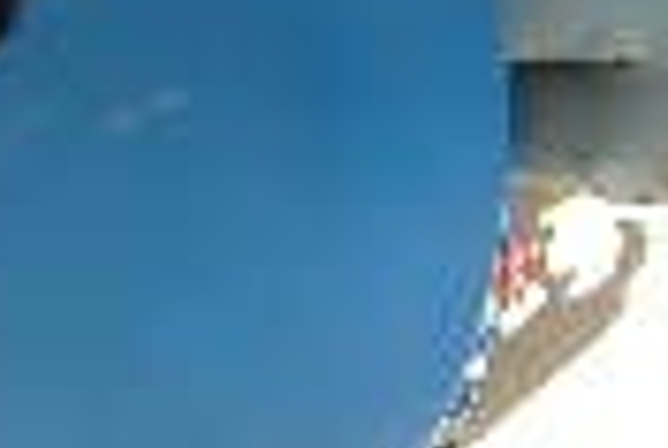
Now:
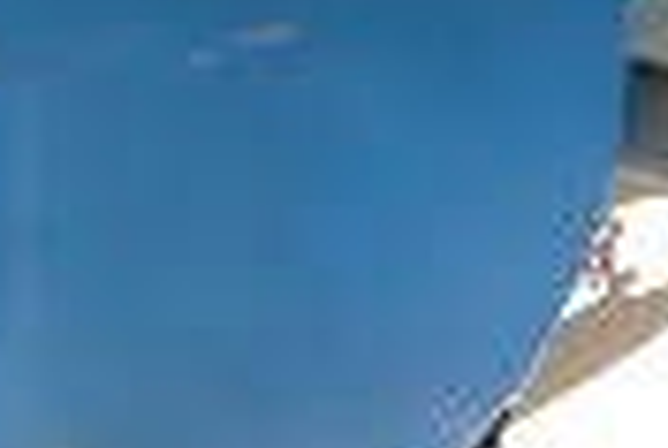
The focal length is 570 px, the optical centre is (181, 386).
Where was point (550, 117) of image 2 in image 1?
[421, 160]
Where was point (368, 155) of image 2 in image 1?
[210, 243]
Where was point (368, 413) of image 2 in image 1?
out of view
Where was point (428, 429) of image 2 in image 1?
out of view
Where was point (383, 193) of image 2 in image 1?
[234, 280]
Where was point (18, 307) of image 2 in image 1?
out of view
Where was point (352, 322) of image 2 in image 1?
[221, 419]
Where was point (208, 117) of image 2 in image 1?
[20, 238]
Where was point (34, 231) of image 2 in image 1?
out of view
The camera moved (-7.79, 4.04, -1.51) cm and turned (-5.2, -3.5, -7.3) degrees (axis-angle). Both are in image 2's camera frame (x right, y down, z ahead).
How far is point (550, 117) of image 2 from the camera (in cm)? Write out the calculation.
In image 1: (421, 160)
Lens distortion: too large to triangulate
Depth ≈ 43.9 cm
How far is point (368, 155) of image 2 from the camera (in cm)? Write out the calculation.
In image 1: (210, 243)
Lens distortion: too large to triangulate
Depth ≈ 38.1 cm
